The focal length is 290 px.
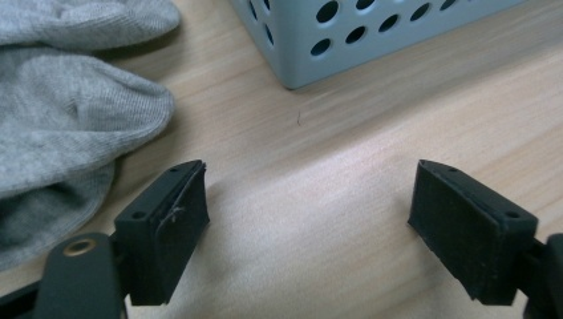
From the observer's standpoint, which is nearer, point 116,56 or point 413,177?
point 413,177

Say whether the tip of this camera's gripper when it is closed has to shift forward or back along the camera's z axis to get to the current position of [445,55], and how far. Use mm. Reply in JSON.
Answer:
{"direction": "forward", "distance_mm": 22}

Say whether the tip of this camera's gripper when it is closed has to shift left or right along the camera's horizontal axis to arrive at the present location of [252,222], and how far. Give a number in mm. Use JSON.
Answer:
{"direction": "left", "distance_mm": 20}

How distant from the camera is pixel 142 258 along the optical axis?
0.206 ft

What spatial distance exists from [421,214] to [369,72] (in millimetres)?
72

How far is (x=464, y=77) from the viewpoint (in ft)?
0.426

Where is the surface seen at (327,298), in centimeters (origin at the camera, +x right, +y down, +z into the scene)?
(1.5, 4.5, 9.4)

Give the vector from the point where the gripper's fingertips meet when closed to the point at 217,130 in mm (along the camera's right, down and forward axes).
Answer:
(-36, -19, 5)

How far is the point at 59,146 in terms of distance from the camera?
0.285 feet

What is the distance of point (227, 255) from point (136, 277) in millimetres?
38

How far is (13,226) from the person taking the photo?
0.304 feet

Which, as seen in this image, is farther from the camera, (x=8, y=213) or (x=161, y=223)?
(x=8, y=213)

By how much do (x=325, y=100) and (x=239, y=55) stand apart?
4.6 cm

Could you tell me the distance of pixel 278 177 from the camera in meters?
0.111

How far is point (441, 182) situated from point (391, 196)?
3.4cm

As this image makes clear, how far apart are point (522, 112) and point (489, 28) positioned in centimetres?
4.8

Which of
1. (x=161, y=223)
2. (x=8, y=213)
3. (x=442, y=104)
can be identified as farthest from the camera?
(x=442, y=104)

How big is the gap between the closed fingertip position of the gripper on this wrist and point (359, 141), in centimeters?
2.7

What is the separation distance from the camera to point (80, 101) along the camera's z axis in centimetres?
9.4

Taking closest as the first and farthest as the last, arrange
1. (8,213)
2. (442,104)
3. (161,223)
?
(161,223) → (8,213) → (442,104)

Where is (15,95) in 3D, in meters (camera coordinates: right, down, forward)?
(-0.090, -0.022, 0.096)

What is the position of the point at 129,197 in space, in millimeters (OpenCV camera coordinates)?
(-57, 14, 107)

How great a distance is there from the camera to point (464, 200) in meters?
0.067

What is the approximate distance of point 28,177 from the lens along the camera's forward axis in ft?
0.261

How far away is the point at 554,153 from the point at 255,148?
12.1cm

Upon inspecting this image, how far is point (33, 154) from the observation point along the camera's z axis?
0.278 feet

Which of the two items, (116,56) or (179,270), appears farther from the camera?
(116,56)
